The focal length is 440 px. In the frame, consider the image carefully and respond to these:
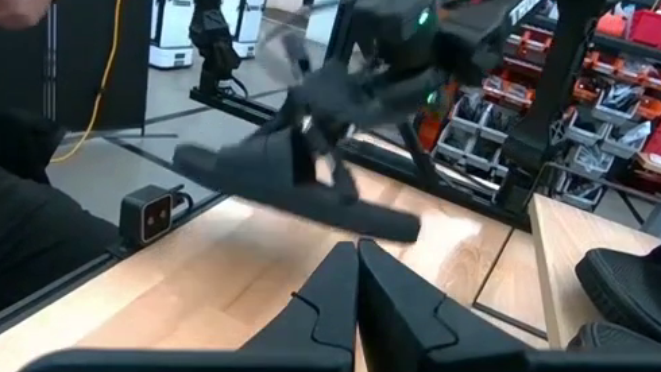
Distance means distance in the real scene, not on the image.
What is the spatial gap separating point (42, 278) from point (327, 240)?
0.471m

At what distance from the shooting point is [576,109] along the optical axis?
6.324 ft

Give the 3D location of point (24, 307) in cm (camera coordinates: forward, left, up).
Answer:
(31.7, 23.2, -9.3)

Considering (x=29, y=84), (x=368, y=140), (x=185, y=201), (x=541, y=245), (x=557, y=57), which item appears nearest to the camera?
(x=541, y=245)

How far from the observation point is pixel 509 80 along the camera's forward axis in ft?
6.878

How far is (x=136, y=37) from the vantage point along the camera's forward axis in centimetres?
211.5

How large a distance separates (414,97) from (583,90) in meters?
1.809

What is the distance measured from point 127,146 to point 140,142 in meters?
0.081

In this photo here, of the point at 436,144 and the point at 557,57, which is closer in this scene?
the point at 557,57

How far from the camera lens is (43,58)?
5.912ft

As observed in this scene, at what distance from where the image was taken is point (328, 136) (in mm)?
425

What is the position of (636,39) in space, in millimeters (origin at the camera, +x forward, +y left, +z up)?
(1794, -1233, 592)

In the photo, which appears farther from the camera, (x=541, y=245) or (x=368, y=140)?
(x=368, y=140)

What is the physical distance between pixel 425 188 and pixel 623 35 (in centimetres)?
163.6

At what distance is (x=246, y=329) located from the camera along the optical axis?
0.361 metres

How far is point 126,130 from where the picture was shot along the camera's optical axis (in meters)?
2.275

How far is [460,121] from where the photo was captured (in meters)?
2.203

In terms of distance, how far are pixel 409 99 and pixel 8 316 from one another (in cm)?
38.0

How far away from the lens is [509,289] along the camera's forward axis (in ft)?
1.735

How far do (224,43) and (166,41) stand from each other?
9.061 feet

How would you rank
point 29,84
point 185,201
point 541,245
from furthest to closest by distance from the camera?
point 29,84 → point 185,201 → point 541,245

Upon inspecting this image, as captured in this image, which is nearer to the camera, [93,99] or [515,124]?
[515,124]

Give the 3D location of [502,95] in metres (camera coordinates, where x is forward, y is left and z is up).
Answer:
(2.108, -0.820, 0.435)
